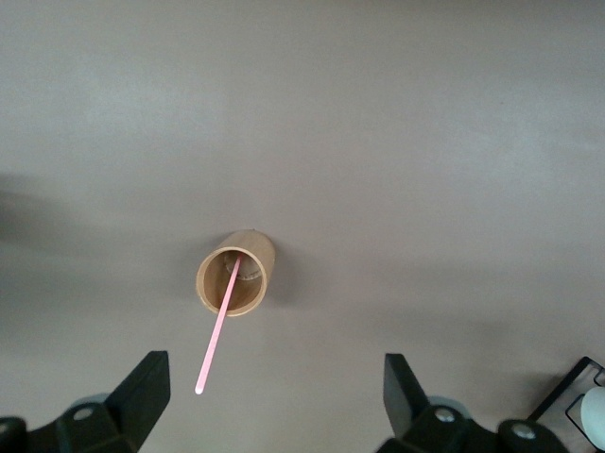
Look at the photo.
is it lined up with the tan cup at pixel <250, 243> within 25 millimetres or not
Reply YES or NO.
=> NO
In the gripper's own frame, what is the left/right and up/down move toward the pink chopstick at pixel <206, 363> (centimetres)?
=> 8.5 centimetres left and 9.8 centimetres down
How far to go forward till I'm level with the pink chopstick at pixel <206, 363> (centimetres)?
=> 19.0 centimetres
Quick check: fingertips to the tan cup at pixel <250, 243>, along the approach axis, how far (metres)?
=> 0.293 metres
